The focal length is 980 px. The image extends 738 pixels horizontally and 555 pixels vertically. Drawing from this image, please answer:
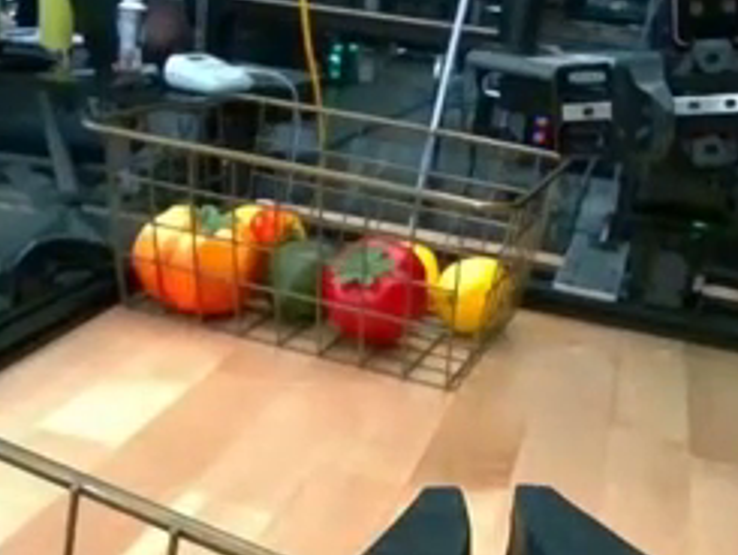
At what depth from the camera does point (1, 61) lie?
7.681 ft

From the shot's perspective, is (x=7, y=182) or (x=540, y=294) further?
(x=7, y=182)

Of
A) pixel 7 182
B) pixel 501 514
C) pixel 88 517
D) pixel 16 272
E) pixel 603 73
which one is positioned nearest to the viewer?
pixel 88 517

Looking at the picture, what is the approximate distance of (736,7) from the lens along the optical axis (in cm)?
56.5

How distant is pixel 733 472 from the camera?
20.48 inches

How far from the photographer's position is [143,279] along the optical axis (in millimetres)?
660

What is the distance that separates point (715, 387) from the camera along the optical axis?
0.637m

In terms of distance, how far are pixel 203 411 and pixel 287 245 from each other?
0.174 m

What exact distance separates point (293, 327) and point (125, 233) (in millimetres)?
133

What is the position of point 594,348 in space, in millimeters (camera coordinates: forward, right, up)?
(678, 159, -50)

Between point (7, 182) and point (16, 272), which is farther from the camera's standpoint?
point (7, 182)

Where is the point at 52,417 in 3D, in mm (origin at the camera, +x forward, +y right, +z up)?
(490, -158, -71)

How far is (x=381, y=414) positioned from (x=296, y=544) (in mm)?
139

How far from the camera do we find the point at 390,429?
52.4 cm

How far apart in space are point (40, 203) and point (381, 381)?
2863mm

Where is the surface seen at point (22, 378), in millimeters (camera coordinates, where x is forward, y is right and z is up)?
(527, -186, -55)

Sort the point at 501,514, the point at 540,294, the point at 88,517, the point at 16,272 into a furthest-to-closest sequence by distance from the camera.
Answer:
the point at 540,294
the point at 16,272
the point at 501,514
the point at 88,517

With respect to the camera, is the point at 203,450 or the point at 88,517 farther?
the point at 203,450

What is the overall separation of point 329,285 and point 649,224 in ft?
0.839

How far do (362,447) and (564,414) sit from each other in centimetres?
13.8

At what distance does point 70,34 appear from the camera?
245.5 centimetres

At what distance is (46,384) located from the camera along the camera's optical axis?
52.3 centimetres

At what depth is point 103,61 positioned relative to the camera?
2421 mm
